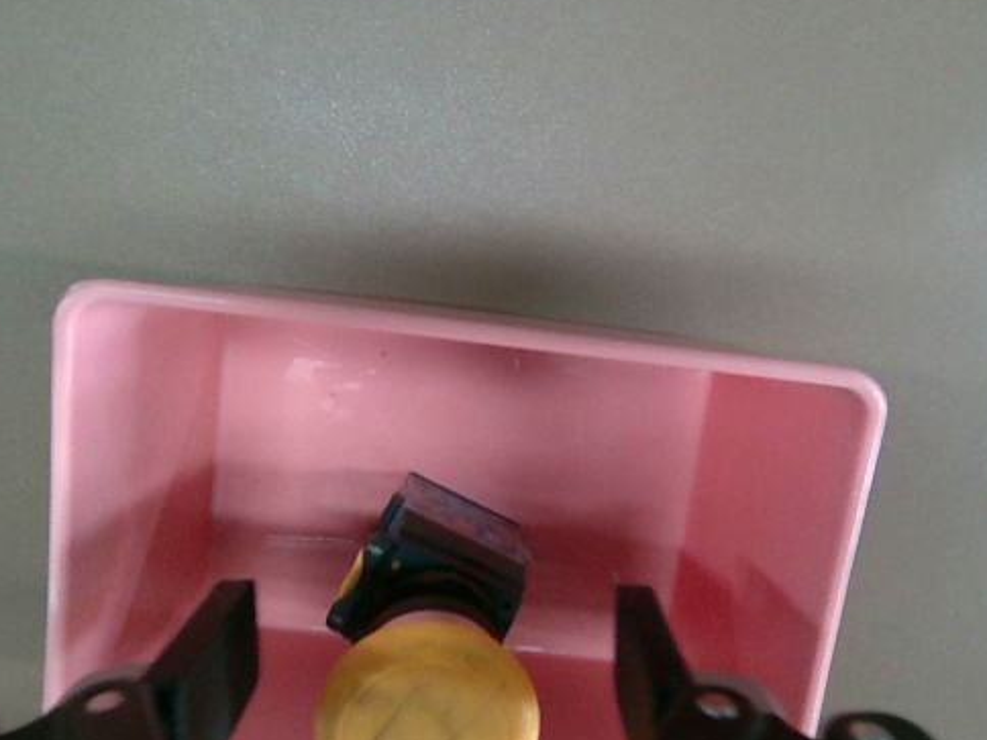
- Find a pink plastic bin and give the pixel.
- [145, 453]
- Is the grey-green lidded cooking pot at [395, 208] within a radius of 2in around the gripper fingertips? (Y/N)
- I don't see a grey-green lidded cooking pot.
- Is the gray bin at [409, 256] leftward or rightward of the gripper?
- I can't find the gray bin in this picture.
